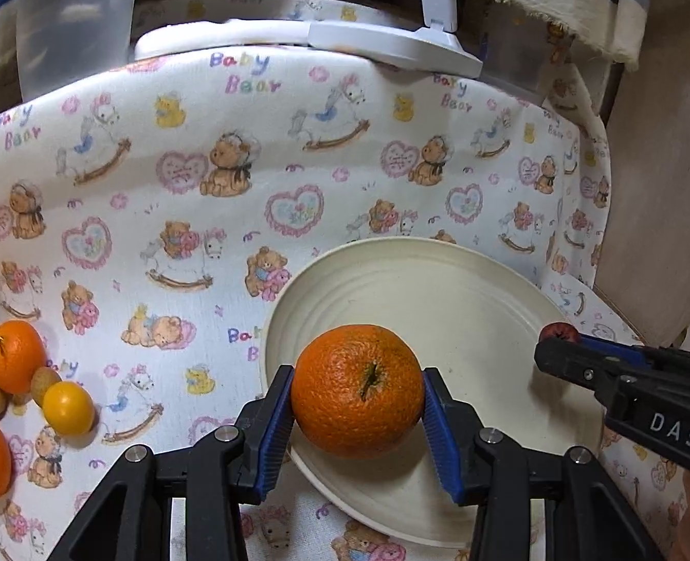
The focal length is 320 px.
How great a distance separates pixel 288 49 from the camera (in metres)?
0.14

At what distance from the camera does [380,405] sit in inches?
3.55

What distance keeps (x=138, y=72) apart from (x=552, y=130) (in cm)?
31.8

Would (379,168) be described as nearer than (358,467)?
No

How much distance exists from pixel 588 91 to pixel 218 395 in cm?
42.6

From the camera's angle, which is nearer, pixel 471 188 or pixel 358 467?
pixel 358 467

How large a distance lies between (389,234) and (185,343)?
0.502 ft

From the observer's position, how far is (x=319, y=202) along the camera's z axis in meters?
0.19

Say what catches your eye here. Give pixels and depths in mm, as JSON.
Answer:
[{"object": "printed cloth", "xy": [203, 181], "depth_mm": 153}, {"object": "orange", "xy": [356, 390], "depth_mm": 92}]

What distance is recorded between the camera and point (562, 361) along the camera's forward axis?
12.3 cm

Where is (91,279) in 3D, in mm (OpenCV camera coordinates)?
(-158, -2, 149)

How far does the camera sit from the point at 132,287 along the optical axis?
163mm

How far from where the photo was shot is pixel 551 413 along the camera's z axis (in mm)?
144

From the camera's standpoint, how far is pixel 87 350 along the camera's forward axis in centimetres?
14.2

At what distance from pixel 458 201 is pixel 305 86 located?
144mm

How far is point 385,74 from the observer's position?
15.3 cm

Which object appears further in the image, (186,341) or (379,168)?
(379,168)

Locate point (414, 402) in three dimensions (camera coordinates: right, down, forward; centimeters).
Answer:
(2.2, 4.0, 9.6)
